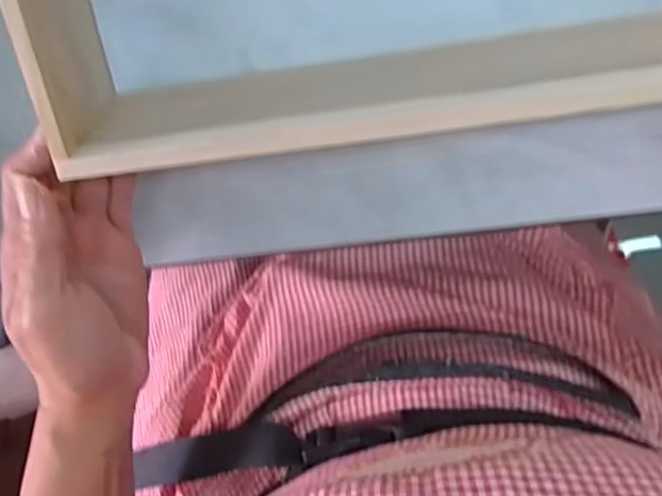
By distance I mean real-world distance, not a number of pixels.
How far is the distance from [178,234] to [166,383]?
134 mm

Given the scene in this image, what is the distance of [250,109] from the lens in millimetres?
360

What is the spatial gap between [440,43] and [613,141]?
0.343 ft

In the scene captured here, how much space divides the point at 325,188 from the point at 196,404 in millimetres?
169

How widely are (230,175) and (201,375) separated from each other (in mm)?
147

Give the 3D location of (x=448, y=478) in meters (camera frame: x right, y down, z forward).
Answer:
(0.037, 0.075, 0.233)

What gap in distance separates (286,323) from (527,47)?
0.214 meters

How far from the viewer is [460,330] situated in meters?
0.393

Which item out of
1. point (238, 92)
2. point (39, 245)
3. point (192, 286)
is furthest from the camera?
point (192, 286)

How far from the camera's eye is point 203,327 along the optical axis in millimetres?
476

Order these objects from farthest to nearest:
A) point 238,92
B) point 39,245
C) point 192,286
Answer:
1. point 192,286
2. point 238,92
3. point 39,245

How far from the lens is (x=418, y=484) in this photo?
0.231 metres

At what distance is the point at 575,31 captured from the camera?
369 millimetres

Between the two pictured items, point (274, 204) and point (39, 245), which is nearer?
point (39, 245)

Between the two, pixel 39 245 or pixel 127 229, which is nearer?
pixel 39 245

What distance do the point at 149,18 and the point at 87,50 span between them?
7.3 cm

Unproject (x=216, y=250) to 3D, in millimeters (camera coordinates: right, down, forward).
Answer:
(-68, 1, 392)

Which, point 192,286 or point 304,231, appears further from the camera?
point 192,286

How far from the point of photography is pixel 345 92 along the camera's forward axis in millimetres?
377

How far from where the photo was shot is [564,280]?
44.5cm

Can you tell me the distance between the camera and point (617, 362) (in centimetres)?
39.5

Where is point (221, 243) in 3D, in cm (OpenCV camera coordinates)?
(-6.5, -0.3, 39.1)

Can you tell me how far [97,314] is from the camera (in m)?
0.324
